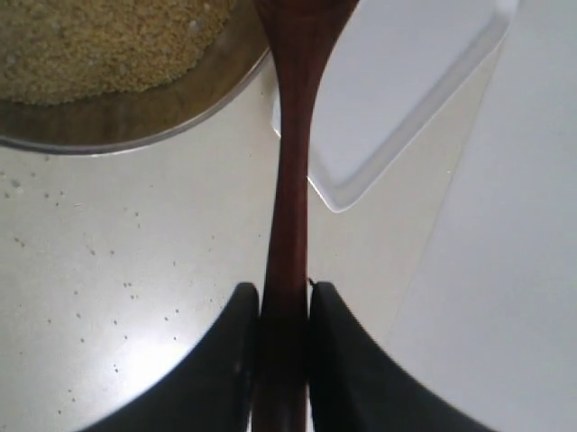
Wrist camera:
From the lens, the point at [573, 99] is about 44.6 cm away.
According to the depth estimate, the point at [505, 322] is 66.3 cm from the camera.
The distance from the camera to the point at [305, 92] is 12.3 cm.
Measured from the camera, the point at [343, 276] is 54.9 cm away.
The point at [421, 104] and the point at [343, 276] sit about 23.2 cm from each other.
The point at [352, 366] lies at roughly 7.8 cm from the camera.
